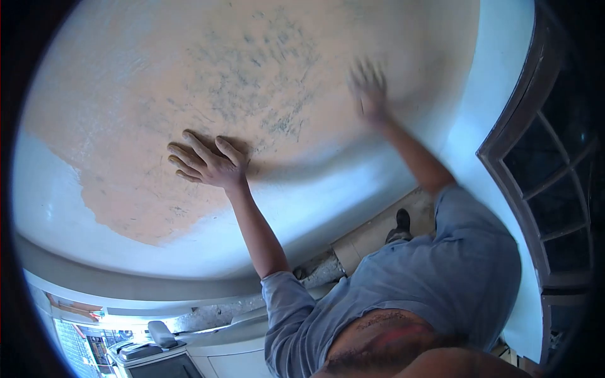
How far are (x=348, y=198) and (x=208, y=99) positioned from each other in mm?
745

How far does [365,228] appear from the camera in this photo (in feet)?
4.857

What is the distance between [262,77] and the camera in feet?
0.840

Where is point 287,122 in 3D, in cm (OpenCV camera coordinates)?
(-4.2, -12.9, 35.9)

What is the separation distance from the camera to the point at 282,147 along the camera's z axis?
0.409 metres

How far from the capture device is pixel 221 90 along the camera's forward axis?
241 mm

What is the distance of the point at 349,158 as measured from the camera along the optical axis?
562 millimetres

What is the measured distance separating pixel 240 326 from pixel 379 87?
1424 mm

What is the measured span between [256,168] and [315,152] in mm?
150

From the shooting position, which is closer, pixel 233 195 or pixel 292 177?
pixel 233 195

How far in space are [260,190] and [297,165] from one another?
0.118 m

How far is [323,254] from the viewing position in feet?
5.491

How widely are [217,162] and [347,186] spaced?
1.707ft

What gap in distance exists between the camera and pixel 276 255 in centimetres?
41.6

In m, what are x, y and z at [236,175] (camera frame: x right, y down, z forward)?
(-0.139, -0.027, 0.350)

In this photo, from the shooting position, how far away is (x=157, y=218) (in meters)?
0.380

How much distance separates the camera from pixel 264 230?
0.416 meters

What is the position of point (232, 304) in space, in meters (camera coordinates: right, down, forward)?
(-0.976, 1.472, 2.019)

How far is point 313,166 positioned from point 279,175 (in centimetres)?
9.7
